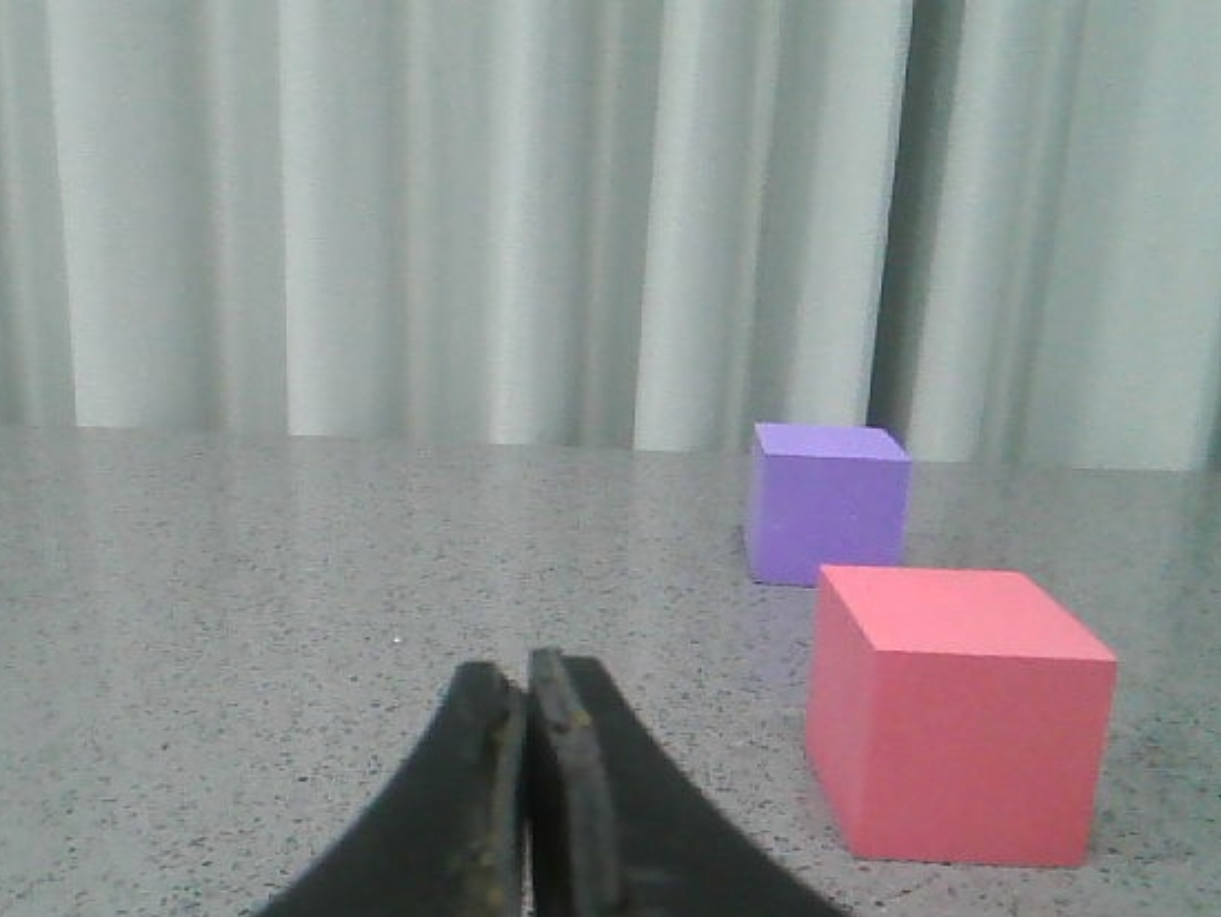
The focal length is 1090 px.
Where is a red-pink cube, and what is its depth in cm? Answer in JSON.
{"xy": [962, 689], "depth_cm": 27.5}
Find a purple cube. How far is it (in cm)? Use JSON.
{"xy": [829, 487], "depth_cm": 46.7}
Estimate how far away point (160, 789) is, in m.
0.315
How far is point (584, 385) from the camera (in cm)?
73.4
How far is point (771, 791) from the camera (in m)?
0.320
